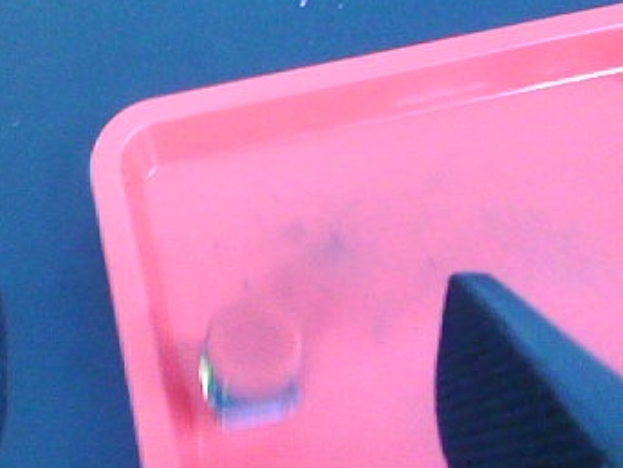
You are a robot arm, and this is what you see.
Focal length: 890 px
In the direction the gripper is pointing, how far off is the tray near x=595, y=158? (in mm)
331 millimetres
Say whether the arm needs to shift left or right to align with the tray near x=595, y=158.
right
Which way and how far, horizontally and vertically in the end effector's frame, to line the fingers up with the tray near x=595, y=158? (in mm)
right 198 millimetres / down 124 millimetres
